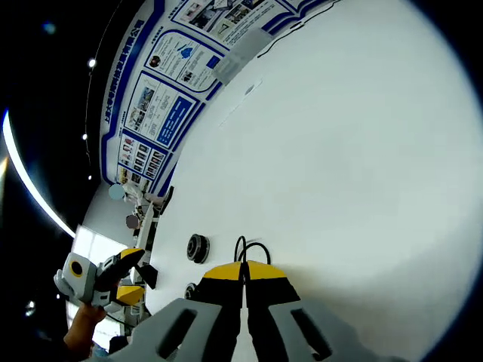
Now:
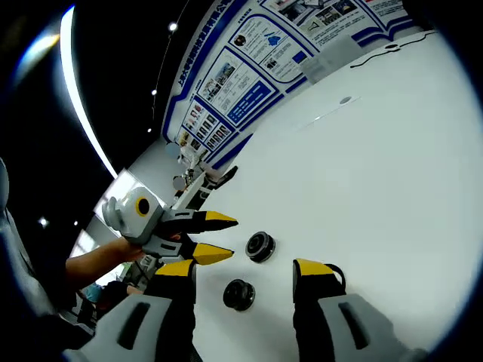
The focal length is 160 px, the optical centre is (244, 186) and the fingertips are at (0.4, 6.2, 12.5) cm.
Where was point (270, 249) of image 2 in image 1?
[205, 247]
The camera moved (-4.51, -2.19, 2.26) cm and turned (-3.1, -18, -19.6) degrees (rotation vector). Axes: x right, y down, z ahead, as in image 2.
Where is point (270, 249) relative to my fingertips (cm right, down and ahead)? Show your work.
Match in image 1: (205, 247)
Lens distortion: too large to triangulate
Depth ~ 19.7 cm
Right of the camera ~ 3.4 cm
Down from the camera ~ 8.3 cm
Offset = (right, down, depth) - fingertips = (3.4, 8.3, 19.7) - (0.4, 6.2, 12.5) = (3.0, 2.1, 7.2) cm
Between the fingers? no
